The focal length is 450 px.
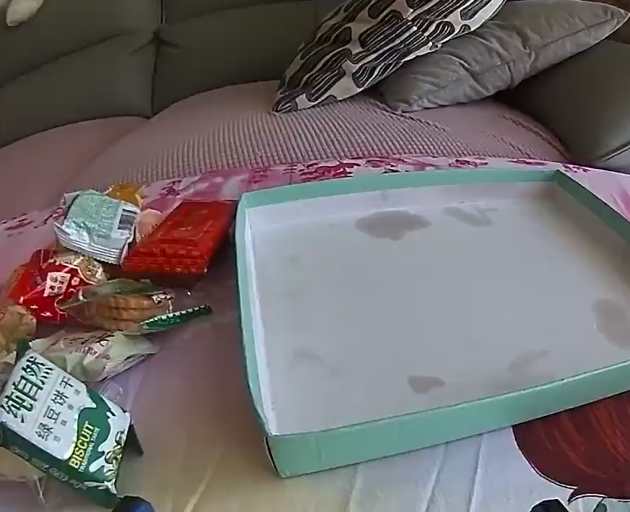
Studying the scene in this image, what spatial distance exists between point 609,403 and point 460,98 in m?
0.514

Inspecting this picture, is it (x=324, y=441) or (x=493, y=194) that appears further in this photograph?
(x=493, y=194)

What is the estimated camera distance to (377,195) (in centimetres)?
36.2

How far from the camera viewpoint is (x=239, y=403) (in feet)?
0.684

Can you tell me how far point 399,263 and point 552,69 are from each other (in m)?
0.508

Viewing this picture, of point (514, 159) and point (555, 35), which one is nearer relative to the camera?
point (514, 159)

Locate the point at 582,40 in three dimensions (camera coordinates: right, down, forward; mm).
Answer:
(376, -351, 519)

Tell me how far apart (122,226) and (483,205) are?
0.287 m

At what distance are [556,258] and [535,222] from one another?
0.055 metres

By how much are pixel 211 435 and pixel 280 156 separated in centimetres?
39.4

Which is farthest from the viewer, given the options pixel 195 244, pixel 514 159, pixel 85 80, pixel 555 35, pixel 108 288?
pixel 85 80

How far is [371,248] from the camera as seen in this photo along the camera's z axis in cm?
31.5

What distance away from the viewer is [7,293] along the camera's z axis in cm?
25.4

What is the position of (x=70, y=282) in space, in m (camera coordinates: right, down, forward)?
(-0.164, 0.009, 0.267)

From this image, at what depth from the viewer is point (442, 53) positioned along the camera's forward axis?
569 mm

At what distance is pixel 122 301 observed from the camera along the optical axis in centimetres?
23.1

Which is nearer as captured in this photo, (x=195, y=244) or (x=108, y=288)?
(x=108, y=288)

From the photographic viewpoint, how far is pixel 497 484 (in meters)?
0.156

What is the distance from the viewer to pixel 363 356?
0.741ft

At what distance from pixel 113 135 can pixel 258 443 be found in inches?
33.94

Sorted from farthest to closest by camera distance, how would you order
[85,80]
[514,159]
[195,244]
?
[85,80]
[514,159]
[195,244]

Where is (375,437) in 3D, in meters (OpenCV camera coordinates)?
(0.024, 0.070, 0.161)

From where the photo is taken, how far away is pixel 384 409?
0.195m
